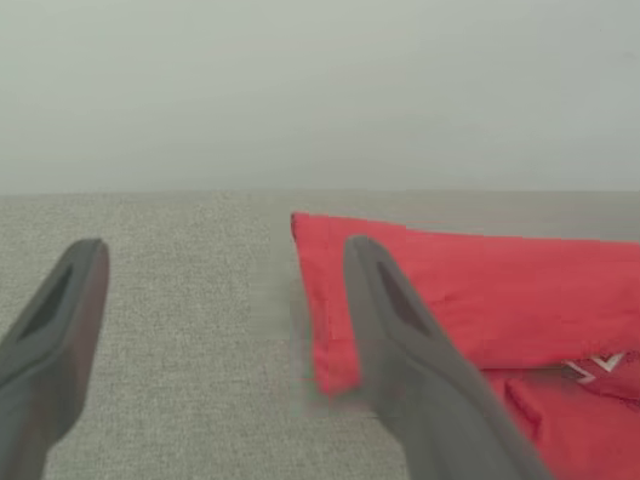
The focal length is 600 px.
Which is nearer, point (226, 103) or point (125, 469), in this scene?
point (125, 469)

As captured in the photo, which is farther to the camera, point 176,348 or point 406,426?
point 176,348

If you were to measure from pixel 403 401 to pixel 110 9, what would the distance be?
1.698 ft

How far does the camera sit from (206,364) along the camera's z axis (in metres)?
0.264

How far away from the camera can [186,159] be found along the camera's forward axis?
0.600 m

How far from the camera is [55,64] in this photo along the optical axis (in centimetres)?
51.4

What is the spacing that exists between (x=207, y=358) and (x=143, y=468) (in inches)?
2.43

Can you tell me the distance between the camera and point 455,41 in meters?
0.613

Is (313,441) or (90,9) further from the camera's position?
(90,9)

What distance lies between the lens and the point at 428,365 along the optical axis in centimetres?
8.0

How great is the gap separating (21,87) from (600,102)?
2.042ft

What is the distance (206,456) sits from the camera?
0.224 meters

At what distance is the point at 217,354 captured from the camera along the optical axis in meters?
0.270

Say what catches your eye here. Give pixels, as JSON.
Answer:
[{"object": "garment", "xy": [626, 304]}]

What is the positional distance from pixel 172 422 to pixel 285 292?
0.103 m

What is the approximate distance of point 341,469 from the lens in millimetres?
230

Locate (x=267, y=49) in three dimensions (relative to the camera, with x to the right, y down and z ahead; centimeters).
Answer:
(-5.2, -18.5, 56.2)

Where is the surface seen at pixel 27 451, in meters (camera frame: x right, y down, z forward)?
(-0.035, 0.026, 0.068)
